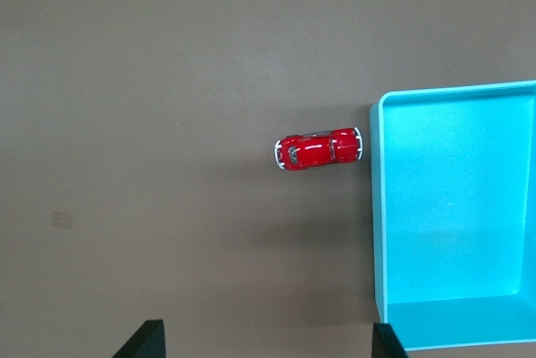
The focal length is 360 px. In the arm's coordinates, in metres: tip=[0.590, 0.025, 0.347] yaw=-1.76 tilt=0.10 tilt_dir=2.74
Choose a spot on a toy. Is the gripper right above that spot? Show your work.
Toy: pixel (319, 148)
Going straight down, the gripper lands at: (289, 193)
Offset right in the picture ≈ 0.040 m
Offset up in the picture ≈ 0.065 m
Picture right, in the arm's axes = (cos(yaw), sin(yaw)) = (cos(-1.76), sin(-1.76)) = (-0.188, -0.982)
Picture up, in the arm's axes = (-sin(yaw), cos(yaw)) = (0.982, -0.188)
Move = offset right * picture right + offset up * picture up = 0.040 * (-0.188, -0.982) + 0.065 * (0.982, -0.188) = (0.056, -0.052) m
Goal = tip + move = (0.590, 0.025) + (0.056, -0.052) = (0.646, -0.027) m
Distance to move = sqrt(0.056^2 + (-0.052)^2) = 0.076 m
Lined up (within 0.02 m)? 0.076 >= 0.02, so no
